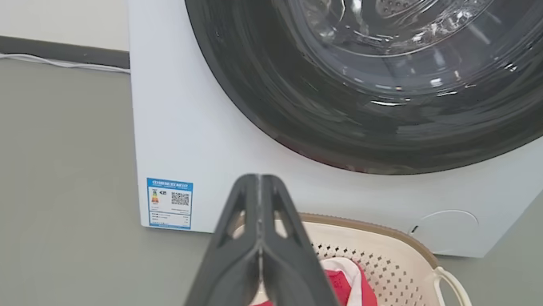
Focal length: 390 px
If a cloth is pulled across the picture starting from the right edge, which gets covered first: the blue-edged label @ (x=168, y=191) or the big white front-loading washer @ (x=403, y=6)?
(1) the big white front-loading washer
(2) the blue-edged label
1
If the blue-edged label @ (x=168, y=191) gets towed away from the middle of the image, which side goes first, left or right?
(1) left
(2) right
1
